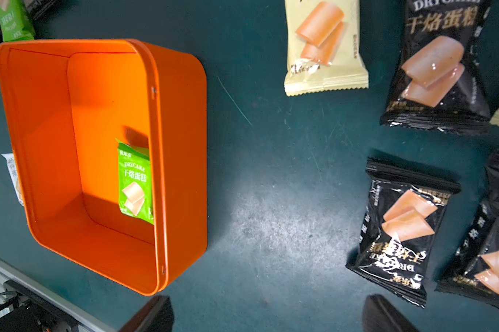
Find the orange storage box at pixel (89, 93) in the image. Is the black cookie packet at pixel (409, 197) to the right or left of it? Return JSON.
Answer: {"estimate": "right"}
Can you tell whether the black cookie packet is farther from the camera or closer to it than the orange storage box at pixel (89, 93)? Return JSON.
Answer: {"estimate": "closer"}
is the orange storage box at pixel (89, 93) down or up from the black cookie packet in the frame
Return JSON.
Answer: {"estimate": "up"}
